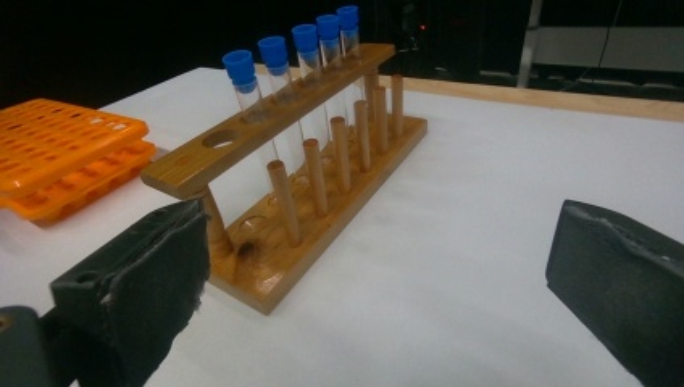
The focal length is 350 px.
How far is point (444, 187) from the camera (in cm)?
27.8
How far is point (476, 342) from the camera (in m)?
0.174
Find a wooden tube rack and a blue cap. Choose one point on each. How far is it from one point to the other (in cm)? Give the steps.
Wooden tube rack: pixel (262, 260), depth ≈ 21.9 cm
Blue cap: pixel (237, 60), depth ≈ 19.7 cm
Gap in the image plane ≈ 11.7 cm
Depth gap = 21.9 − 19.7 = 2.2 cm
Total distance = √(gap in the image plane² + depth gap²) = √(11.7² + 2.2²) = 11.9 cm
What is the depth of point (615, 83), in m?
1.717
